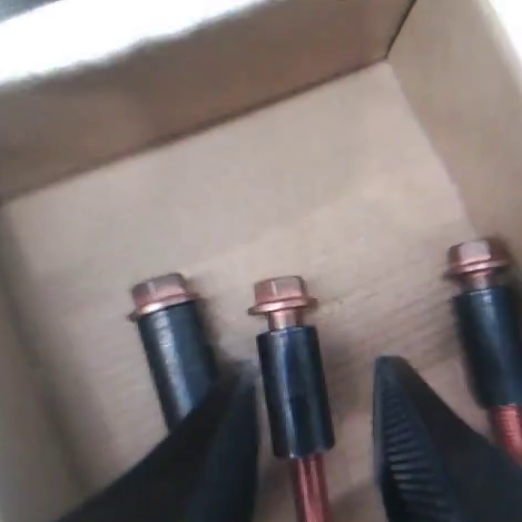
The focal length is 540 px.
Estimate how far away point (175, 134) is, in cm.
16.5
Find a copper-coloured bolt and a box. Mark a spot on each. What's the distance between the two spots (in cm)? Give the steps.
Copper-coloured bolt: at (163, 292), depth ≈ 14.2 cm
Box: at (328, 141), depth ≈ 17.4 cm
Difference across the image ≈ 6.4 cm
Depth difference = 17.4 - 14.2 = 3.2 cm
Total distance = √(difference across the image² + depth difference²) = √(6.4² + 3.2²) = 7.2 cm
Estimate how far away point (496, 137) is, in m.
0.142
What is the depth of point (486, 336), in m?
0.152
